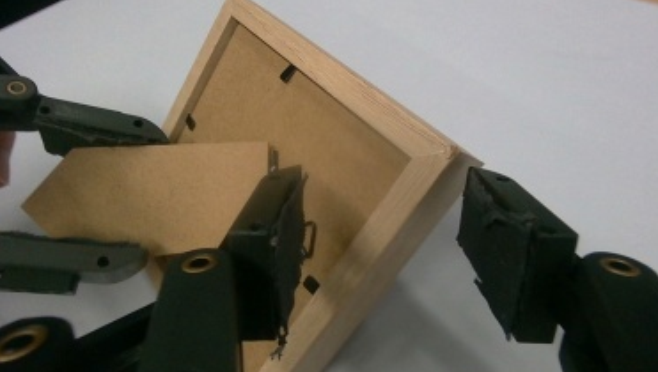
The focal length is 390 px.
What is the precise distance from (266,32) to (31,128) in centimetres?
8.8

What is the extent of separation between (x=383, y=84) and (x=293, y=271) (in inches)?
7.32

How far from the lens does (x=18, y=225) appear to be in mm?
228

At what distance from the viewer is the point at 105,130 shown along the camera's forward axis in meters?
0.13

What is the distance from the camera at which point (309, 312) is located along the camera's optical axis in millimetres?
115

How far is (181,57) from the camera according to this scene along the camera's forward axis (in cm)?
29.9

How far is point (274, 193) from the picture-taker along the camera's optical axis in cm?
8.4

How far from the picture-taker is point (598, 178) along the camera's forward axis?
18.0 centimetres

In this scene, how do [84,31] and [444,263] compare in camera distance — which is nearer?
[444,263]

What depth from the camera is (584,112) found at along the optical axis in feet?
0.67

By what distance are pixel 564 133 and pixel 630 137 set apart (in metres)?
0.03

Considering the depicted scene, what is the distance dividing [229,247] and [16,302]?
0.19 metres

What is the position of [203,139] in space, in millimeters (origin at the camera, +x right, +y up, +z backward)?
(-52, 20, -162)

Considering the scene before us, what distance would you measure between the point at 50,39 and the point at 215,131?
0.980 ft

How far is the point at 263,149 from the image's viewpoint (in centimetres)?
13.4

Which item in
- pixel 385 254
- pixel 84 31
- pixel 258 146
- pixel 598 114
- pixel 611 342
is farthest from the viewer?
pixel 84 31

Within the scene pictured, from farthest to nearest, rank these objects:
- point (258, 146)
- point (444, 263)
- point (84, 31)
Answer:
1. point (84, 31)
2. point (444, 263)
3. point (258, 146)

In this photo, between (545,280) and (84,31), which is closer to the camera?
(545,280)

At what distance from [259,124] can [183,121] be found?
0.154 feet

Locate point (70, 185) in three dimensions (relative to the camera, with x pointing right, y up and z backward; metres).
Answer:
(-0.090, 0.000, -0.138)

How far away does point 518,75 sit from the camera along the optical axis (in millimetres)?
228

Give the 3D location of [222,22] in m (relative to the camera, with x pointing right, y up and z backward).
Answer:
(-0.043, 0.066, -0.155)

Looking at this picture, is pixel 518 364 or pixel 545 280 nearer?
pixel 545 280
